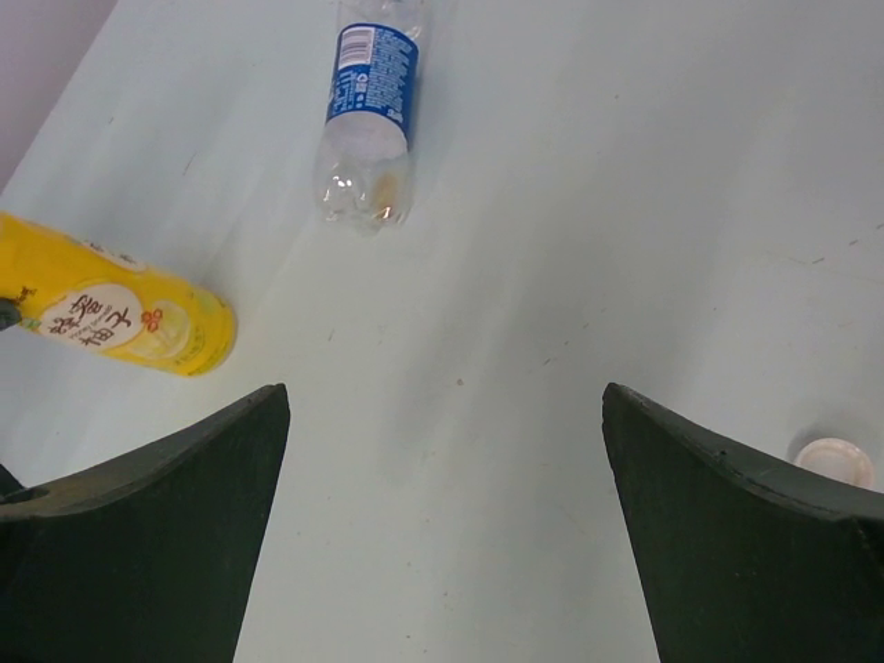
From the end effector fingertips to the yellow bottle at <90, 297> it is 26.7 centimeters.
